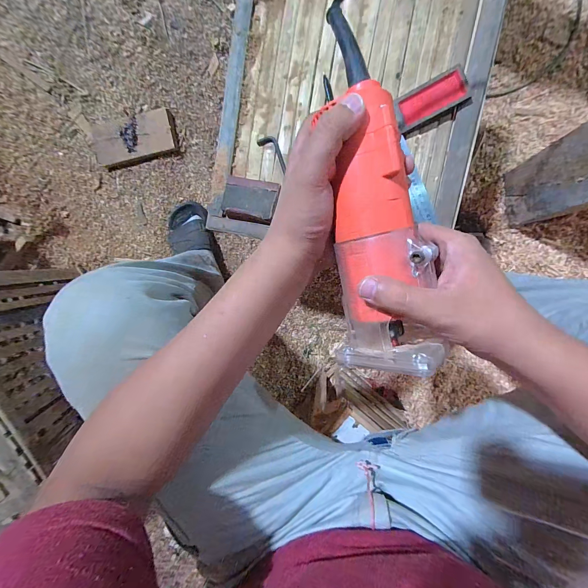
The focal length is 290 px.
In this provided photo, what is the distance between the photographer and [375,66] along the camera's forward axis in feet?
1.24

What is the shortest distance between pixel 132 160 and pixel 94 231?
0.735ft

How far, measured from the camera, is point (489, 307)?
20.0 centimetres

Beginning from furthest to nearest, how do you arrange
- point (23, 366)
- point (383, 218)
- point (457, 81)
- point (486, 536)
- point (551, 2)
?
point (551, 2), point (23, 366), point (457, 81), point (486, 536), point (383, 218)

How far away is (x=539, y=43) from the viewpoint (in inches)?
24.58

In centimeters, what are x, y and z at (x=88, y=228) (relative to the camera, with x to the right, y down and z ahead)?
(-57.7, -18.5, 81.1)

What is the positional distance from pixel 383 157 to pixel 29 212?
101.2cm

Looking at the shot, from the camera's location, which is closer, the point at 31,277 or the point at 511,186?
the point at 511,186

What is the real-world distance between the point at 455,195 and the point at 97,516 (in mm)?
479

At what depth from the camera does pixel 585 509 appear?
26.6 cm

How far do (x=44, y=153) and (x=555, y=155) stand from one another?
47.14 inches

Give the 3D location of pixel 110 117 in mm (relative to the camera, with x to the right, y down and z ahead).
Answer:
(-510, -492, 803)

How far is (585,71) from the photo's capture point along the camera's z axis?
23.99 inches

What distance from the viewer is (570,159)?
0.47 metres

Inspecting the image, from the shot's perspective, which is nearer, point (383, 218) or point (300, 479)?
point (383, 218)

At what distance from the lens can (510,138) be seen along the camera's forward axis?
2.114 feet

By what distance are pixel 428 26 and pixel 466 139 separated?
15.1 centimetres

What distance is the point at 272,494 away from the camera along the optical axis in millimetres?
332

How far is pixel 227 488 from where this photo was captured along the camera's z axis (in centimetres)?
30.7

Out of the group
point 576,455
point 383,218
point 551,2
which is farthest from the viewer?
point 551,2

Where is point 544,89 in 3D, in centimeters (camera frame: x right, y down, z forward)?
(54.7, -44.8, 63.1)

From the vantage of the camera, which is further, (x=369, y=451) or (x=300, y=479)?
(x=369, y=451)

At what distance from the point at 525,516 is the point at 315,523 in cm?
21.4
